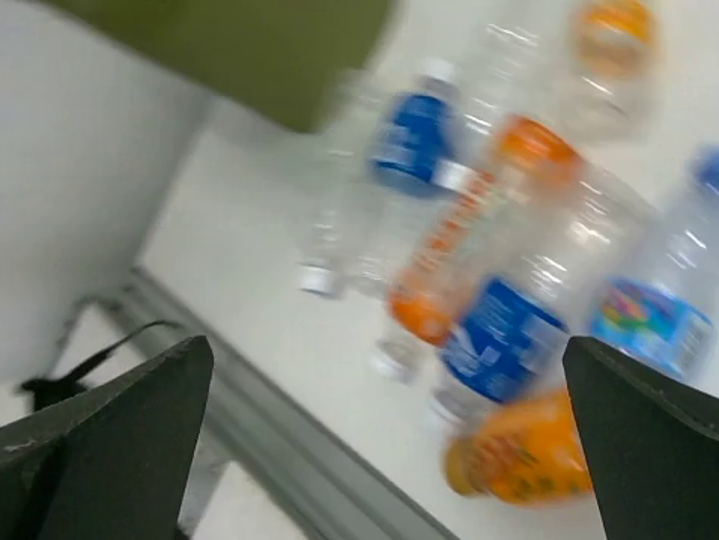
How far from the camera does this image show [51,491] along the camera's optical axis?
85 millimetres

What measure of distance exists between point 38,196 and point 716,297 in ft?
2.698

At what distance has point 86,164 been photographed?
2.800ft

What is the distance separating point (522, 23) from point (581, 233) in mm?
212

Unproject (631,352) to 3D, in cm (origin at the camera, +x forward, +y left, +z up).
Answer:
(31.5, -14.9, -4.5)

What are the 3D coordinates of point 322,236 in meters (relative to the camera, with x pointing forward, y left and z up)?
(0.582, 0.035, 0.033)

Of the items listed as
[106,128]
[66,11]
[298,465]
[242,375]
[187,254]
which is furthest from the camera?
[106,128]

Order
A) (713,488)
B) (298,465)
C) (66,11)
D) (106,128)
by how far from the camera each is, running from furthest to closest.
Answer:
(106,128) → (298,465) → (66,11) → (713,488)

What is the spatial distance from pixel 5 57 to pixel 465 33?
1.888 ft

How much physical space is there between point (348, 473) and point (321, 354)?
110mm

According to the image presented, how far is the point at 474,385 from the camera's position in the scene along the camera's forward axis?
383 millimetres

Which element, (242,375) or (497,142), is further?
(242,375)

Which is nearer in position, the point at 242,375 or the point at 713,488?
the point at 713,488

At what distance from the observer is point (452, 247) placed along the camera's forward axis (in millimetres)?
422

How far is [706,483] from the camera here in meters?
0.080

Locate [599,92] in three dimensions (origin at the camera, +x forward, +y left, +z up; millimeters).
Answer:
(442, -185, 137)

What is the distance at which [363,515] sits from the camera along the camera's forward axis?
0.475m

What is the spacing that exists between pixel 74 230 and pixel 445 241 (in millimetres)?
655

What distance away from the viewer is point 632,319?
32.0 centimetres

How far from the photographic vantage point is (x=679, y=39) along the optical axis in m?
0.412

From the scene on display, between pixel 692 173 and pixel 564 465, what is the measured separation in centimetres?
21.4

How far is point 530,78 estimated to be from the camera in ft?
1.597

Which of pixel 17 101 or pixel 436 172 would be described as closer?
pixel 436 172
